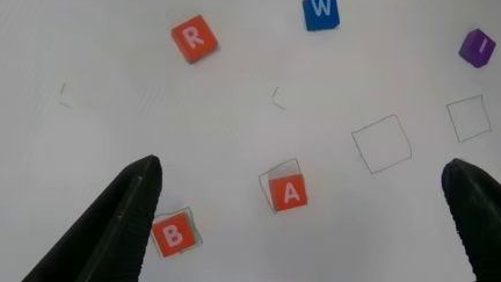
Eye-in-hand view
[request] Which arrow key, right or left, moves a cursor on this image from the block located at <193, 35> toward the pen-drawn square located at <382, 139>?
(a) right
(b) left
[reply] a
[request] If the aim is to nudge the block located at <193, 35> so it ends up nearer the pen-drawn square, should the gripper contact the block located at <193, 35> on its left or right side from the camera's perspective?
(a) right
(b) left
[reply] b
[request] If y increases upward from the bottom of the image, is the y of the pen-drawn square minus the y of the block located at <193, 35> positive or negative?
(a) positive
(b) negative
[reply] b
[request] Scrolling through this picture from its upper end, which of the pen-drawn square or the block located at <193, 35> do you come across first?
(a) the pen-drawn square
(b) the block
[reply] b
